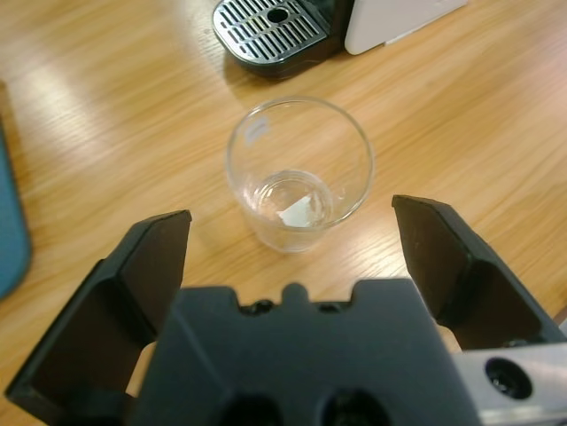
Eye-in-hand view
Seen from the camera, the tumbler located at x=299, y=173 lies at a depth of 21.5 centimeters.
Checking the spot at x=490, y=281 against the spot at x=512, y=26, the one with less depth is the spot at x=490, y=281.
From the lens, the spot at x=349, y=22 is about 21.2 centimeters away.
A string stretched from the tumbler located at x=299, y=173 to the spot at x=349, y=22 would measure 12.8 centimeters.
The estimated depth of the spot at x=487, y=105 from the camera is 24.0 centimeters.
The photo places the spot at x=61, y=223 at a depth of 19.6 centimeters.
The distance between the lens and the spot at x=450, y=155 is 22.5 centimeters.
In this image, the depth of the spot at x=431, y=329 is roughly 4.9 centimeters.
